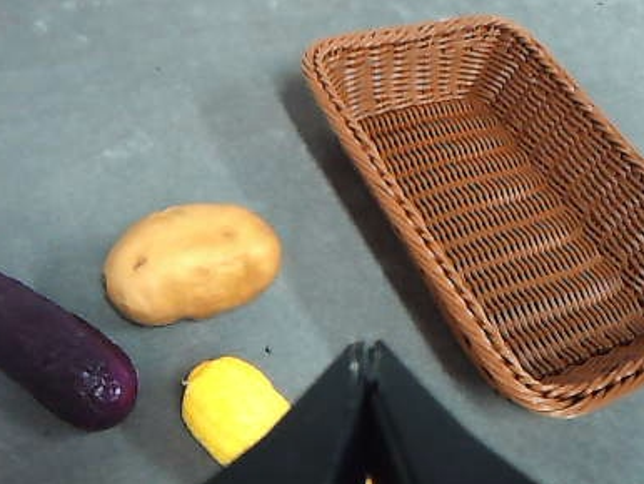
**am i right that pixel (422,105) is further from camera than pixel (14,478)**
yep

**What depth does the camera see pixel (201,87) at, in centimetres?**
55.8 centimetres

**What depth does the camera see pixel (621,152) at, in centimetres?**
50.6 centimetres

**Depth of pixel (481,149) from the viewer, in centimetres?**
56.2 centimetres

